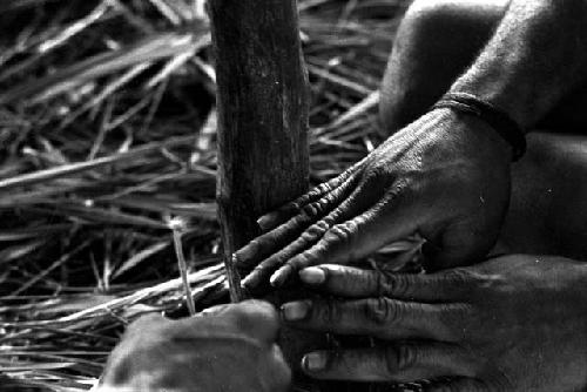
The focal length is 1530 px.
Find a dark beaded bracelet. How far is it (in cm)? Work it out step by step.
Location: (488, 117)
Endpoints: (446, 93), (525, 142)
Size in the image = sqrt((525 - 446)^2 + (142 - 93)^2) = 93 px
Actual size: about 6.2 cm
Distance = focal length * actual size / size in the image = 1530 * 6.2 / 93 = 102.0 cm
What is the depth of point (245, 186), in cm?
99.2
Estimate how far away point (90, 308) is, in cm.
118.9
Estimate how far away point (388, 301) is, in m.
0.925
